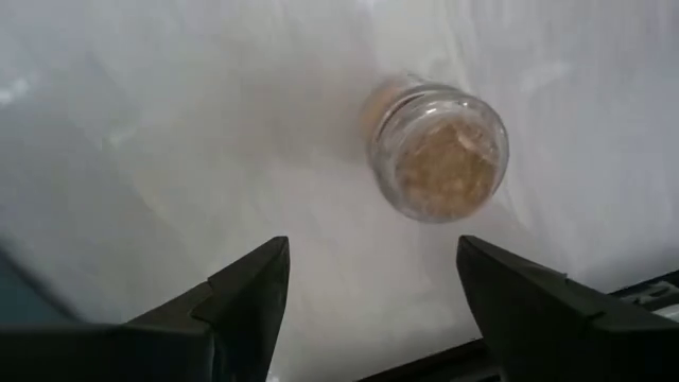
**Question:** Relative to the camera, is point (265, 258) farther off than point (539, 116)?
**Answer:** Nope

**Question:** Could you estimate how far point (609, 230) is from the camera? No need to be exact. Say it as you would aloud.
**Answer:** Seventeen centimetres

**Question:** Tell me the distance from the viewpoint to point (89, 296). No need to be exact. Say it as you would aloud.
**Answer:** Seventeen centimetres

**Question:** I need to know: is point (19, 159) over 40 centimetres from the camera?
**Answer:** Nope

